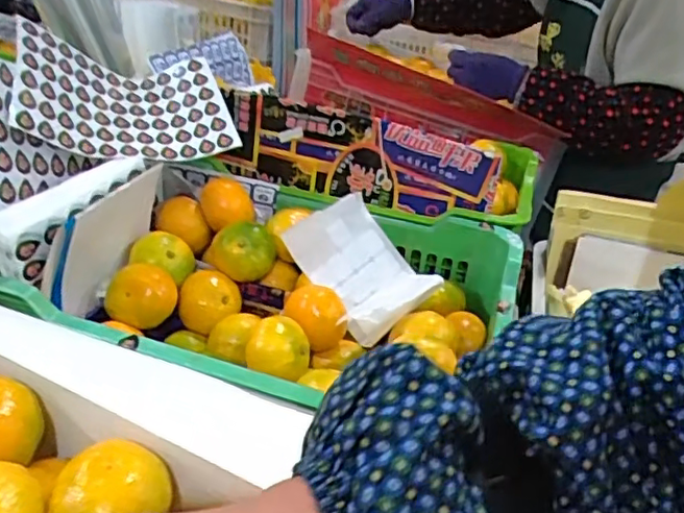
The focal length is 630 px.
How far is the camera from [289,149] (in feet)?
2.584

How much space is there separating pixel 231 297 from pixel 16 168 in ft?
0.783

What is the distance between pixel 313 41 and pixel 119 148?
0.589m

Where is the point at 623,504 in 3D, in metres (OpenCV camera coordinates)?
(0.116, 0.102, 0.257)

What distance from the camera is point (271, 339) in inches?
22.46

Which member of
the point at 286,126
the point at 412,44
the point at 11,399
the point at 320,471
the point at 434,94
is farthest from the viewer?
the point at 412,44

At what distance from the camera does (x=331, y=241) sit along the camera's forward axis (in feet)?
2.238

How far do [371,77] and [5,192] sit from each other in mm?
720

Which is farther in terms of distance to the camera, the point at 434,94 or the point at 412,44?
the point at 412,44

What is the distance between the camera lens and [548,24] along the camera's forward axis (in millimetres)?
1171

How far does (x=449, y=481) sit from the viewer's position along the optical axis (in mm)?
233

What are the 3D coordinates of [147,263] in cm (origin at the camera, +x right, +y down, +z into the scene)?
(-20.0, 0.7, 66.7)

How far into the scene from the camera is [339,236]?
684 mm

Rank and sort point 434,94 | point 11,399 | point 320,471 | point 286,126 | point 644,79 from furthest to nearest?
point 434,94 → point 644,79 → point 286,126 → point 11,399 → point 320,471

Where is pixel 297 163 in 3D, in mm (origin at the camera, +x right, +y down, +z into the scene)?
(-55, -116, 790)

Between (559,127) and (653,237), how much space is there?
324 mm

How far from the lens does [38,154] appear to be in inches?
25.27

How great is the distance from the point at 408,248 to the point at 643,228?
307 millimetres

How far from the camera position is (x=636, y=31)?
0.936 metres

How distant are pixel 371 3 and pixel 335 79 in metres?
0.564

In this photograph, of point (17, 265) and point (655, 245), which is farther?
point (655, 245)

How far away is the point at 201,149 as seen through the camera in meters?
0.709

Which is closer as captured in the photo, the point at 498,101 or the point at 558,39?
the point at 498,101
